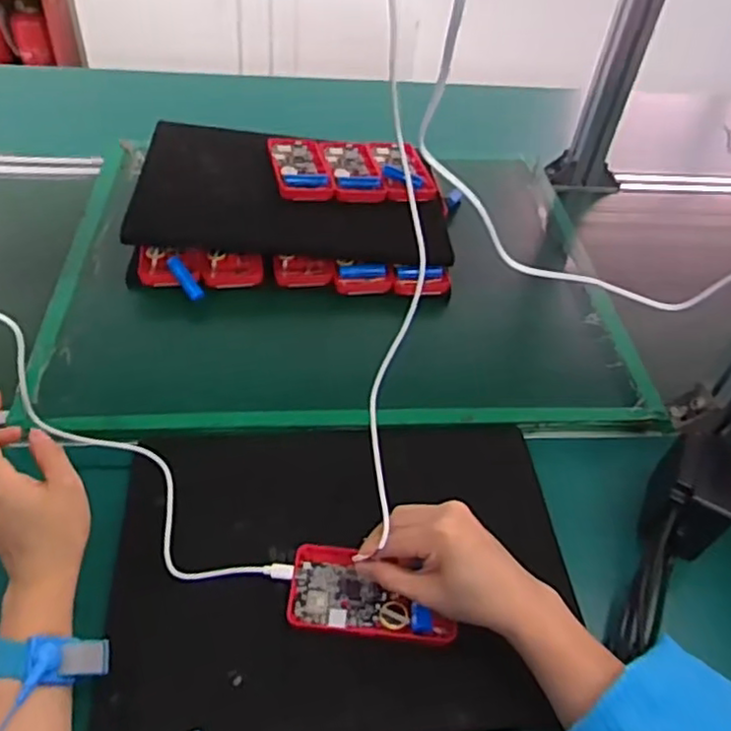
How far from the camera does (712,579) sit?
612 mm

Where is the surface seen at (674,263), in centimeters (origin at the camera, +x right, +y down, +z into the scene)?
(42.7, -14.1, 92.1)

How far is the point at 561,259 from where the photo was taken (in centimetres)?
81.5

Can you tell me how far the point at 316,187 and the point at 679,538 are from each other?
524 millimetres

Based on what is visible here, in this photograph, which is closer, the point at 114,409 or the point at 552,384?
the point at 114,409

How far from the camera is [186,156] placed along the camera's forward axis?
81.3cm

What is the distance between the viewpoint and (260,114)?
1359 millimetres

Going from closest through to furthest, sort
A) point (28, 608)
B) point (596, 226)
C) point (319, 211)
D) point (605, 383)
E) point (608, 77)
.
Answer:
point (28, 608) < point (605, 383) < point (319, 211) < point (608, 77) < point (596, 226)

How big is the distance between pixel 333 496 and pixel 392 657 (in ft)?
0.433

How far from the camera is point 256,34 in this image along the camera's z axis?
75.32 inches

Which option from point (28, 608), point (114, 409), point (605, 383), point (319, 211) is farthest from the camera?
point (319, 211)

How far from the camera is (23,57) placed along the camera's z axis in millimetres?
2051

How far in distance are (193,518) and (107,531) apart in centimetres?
6.6

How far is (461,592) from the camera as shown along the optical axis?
0.422 metres

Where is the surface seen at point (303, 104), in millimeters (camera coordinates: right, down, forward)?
(-124, -526, 1345)

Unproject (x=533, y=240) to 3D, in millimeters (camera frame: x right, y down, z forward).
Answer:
(212, -158, 843)

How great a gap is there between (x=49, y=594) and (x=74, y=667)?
5.0 cm

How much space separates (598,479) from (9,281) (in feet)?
2.716

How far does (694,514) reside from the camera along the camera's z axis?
52.5 cm

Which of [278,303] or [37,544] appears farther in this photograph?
[278,303]

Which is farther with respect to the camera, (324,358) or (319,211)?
(319,211)

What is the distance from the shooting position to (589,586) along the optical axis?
52.8 cm

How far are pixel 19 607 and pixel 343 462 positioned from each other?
0.832ft
